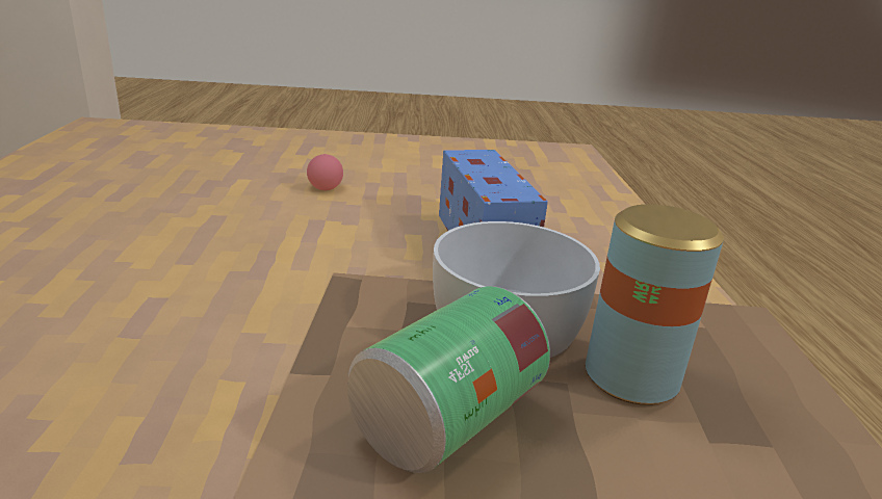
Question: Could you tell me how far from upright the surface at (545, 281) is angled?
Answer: 14 degrees.

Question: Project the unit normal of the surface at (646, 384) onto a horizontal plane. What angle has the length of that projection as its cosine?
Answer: 0 degrees.

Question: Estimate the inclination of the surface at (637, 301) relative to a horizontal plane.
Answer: 90 degrees.

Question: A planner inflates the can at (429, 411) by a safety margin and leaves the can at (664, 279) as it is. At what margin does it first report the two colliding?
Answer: 4.5 cm.

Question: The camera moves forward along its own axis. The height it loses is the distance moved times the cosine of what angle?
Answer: 64 degrees.

